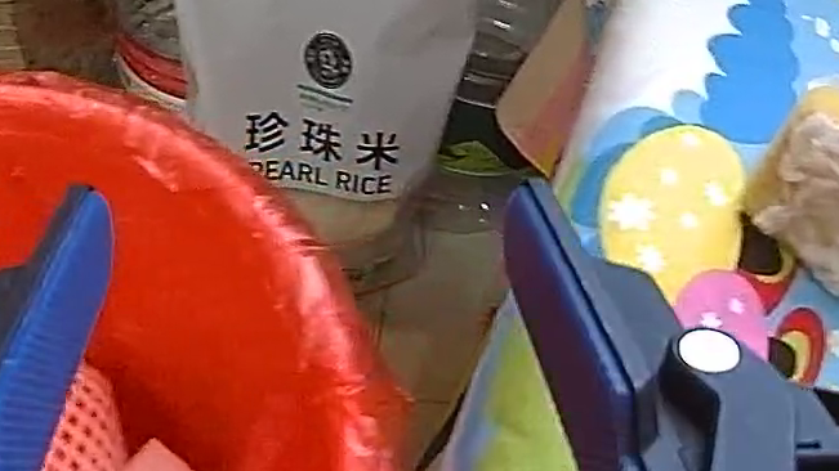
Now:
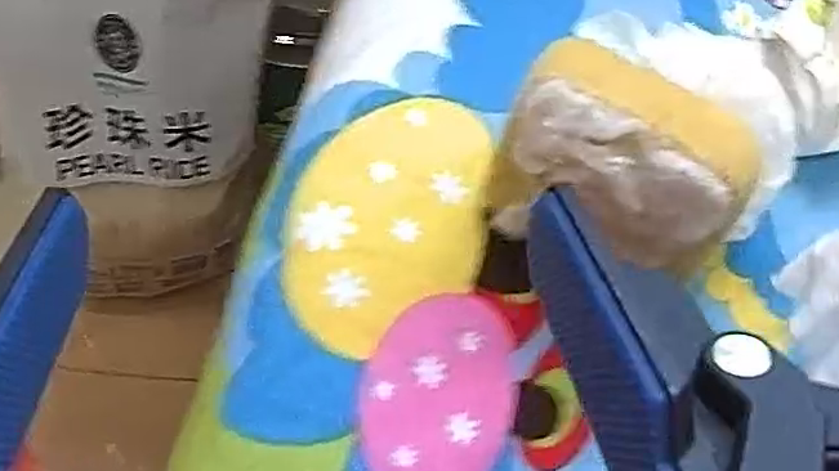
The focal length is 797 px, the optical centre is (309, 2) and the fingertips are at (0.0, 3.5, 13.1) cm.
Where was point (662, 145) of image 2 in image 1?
out of view
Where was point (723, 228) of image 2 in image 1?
out of view
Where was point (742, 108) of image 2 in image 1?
out of view
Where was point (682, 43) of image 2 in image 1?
out of view
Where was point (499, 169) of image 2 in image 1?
[757, 182]
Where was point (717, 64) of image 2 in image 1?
out of view
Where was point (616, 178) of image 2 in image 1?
out of view
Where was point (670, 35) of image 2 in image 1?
out of view
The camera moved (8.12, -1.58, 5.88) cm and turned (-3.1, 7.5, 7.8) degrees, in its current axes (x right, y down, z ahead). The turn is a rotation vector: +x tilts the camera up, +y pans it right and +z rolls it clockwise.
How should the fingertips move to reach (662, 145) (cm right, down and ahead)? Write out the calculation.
Match in image 1: out of view, so can't triangulate
Depth by eye ~ 16.9 cm
Right of the camera ~ 8.1 cm
Down from the camera ~ 3.3 cm
From the fingertips = (right, down, depth) - fingertips = (8.1, 3.3, 16.9) - (0.0, 3.5, 13.1) = (8.1, -0.2, 3.8) cm
If I closed now, would that point be between the fingertips? no
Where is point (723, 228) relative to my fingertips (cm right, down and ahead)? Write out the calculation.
Match in image 1: out of view, so can't triangulate
Depth by eye ~ 16.4 cm
Right of the camera ~ 9.8 cm
Down from the camera ~ 5.3 cm
From the fingertips = (right, down, depth) - fingertips = (9.8, 5.3, 16.4) - (0.0, 3.5, 13.1) = (9.8, 1.8, 3.3) cm
If I closed now, would that point be between the fingertips? no
